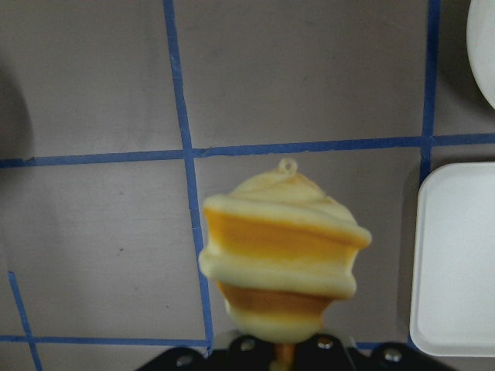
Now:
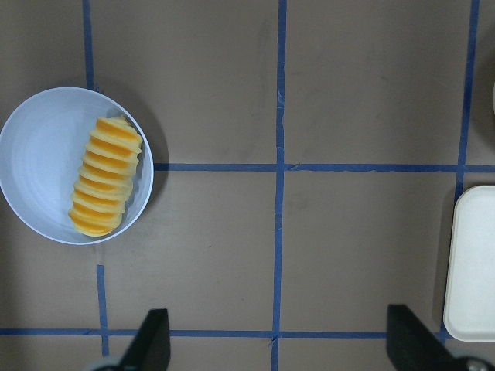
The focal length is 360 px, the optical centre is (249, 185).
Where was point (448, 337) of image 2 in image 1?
[417, 350]
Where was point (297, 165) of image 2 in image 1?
[208, 149]
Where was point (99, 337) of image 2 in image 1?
[26, 343]
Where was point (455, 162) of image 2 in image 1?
[419, 133]
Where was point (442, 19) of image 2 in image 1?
out of view
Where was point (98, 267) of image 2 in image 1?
[9, 273]
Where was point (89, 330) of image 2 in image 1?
[15, 337]
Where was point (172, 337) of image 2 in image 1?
[96, 346]
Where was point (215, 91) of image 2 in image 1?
[93, 62]
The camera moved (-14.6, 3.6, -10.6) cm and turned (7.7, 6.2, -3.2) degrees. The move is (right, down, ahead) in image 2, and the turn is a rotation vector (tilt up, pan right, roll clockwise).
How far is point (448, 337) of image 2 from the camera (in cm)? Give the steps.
Match in image 1: (417, 350)
Lens distortion: small
With the camera's turn undone = (417, 350) rotated by (-7.7, -6.2, 3.2) degrees = (371, 412)
Shift in x = 371 − 448 = -77 px
Pixels from centre = 371 − 249 = 122 px
Depth = (focal length × move right − pixels from centre × move ahead) / shift = (360 × (-14.6) − 122 × (-10.6)) / (-77) = (-5256 − (-1293.2)) / (-77) = -3962.8 / (-77) = 51.5 cm
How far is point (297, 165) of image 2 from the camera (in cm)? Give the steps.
Match in image 1: (208, 149)
Lens distortion: small
With the camera's turn undone = (208, 149) rotated by (-7.7, -6.2, 3.2) degrees = (169, 194)
Shift in x = 169 − 297 = -128 px
Pixels from centre = 169 − 249 = -80 px
Depth = (focal length × move right − pixels from centre × move ahead) / shift = (360 × (-14.6) − (-80) × (-10.6)) / (-128) = (-5256 − 848) / (-128) = -6104 / (-128) = 47.7 cm
